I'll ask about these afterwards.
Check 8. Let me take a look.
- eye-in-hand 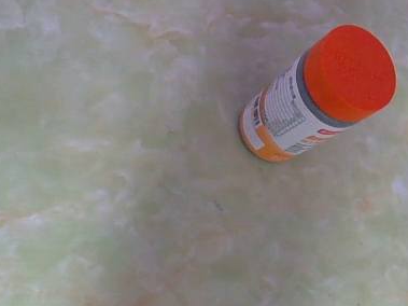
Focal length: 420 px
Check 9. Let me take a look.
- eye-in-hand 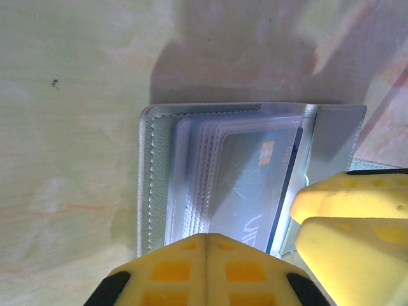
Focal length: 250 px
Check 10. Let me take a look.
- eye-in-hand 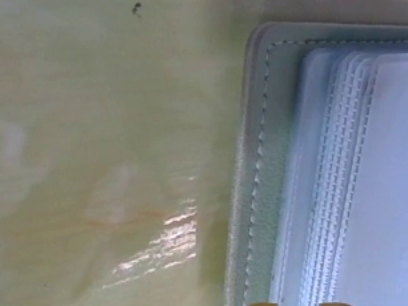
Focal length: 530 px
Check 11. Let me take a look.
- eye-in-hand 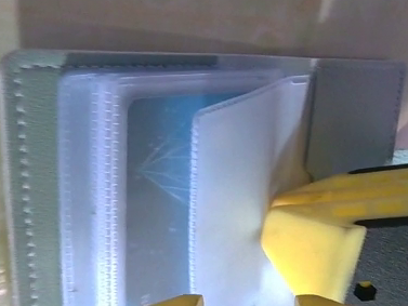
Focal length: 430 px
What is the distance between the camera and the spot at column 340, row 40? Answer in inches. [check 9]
The spot at column 340, row 40 is at a depth of 5.4 inches.
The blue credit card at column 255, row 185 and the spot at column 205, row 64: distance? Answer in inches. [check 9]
Between the blue credit card at column 255, row 185 and the spot at column 205, row 64, the distance is 2.4 inches.
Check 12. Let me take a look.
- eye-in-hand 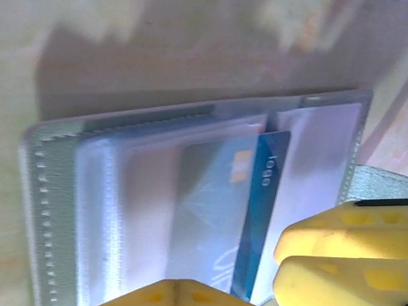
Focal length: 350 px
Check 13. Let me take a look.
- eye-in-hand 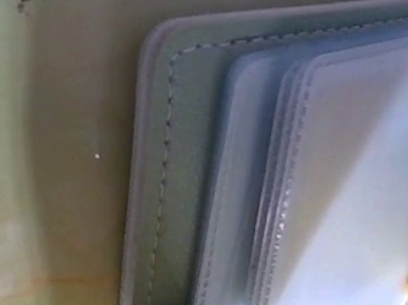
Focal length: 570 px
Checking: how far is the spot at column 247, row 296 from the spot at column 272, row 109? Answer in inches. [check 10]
The distance from the spot at column 247, row 296 to the spot at column 272, row 109 is 1.7 inches.
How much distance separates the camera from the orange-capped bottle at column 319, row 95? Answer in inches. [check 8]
Along the camera's viewing axis, the orange-capped bottle at column 319, row 95 is 9.1 inches out.
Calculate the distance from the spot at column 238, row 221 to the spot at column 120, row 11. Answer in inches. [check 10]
The spot at column 238, row 221 and the spot at column 120, row 11 are 1.9 inches apart.
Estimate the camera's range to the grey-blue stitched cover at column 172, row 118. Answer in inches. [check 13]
The camera's distance to the grey-blue stitched cover at column 172, row 118 comes out to 2.9 inches.
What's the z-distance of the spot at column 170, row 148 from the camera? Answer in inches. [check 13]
The spot at column 170, row 148 lies at roughly 3.0 inches from the camera.
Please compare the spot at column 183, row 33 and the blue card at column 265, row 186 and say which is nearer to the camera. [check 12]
Looking at the spot at column 183, row 33 and the blue card at column 265, row 186, what sits nearer the lens is the spot at column 183, row 33.
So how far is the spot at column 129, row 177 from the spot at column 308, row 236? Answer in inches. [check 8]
The spot at column 308, row 236 lies at a distance from the spot at column 129, row 177 of about 5.5 inches.
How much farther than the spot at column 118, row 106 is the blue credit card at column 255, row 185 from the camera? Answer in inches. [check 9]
Seen from the camera, the blue credit card at column 255, row 185 lies further off than the spot at column 118, row 106 by about 1.7 inches.
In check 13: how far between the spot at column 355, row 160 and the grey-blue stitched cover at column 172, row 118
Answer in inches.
The Euclidean distance from the spot at column 355, row 160 to the grey-blue stitched cover at column 172, row 118 measures 1.4 inches.
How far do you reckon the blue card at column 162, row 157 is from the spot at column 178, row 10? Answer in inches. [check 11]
Straight-line distance, the blue card at column 162, row 157 to the spot at column 178, row 10: 1.6 inches.
